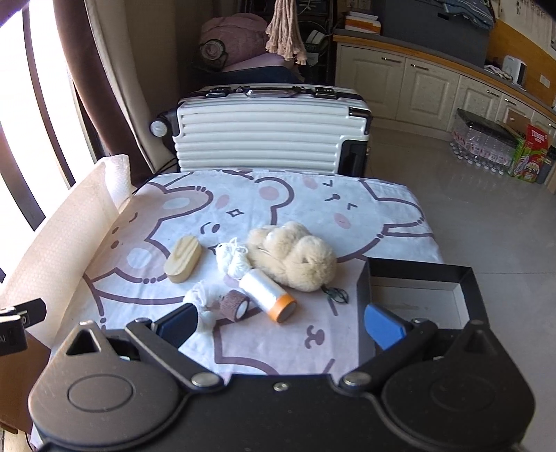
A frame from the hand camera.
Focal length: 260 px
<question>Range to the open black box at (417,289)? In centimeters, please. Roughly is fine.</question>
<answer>40</answer>
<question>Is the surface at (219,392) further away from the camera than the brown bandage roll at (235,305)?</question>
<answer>No</answer>
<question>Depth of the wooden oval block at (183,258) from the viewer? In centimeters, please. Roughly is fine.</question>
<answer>42</answer>
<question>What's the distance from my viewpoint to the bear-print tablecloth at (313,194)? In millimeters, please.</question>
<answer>572</answer>
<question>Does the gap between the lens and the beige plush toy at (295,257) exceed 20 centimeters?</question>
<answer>Yes</answer>
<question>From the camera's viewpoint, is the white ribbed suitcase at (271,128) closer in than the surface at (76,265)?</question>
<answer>No</answer>
